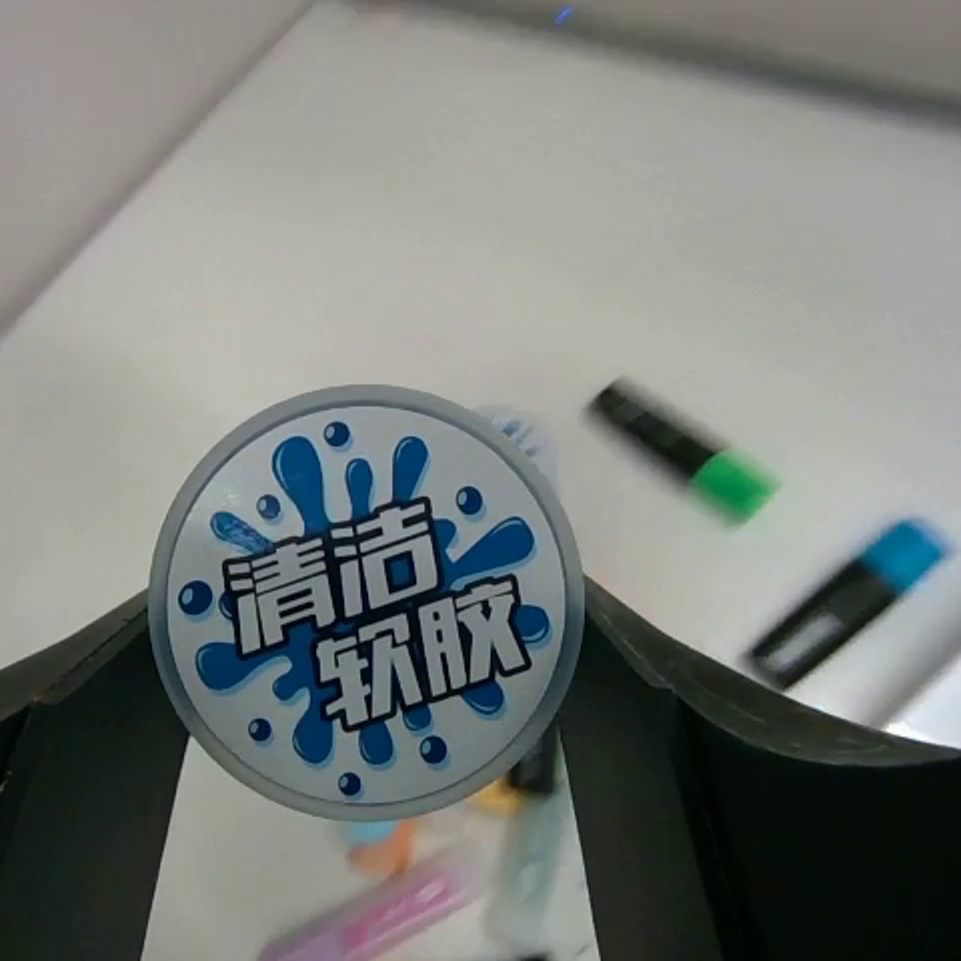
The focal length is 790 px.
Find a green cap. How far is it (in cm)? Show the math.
Position in the image: (735, 485)
Endpoints: (706, 466), (762, 504)
Size in pixels = √((762 − 706)² + (504 − 466)²) = 68 px
Real size ≈ 3.4 cm
Depth = focal length × real size / size in pixels = 790 × 3.4 / 68 = 39.5 cm
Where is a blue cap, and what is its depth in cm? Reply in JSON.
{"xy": [909, 549], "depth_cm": 36.9}
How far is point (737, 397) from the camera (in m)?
0.440
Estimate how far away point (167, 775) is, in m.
0.122
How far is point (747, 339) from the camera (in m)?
0.455
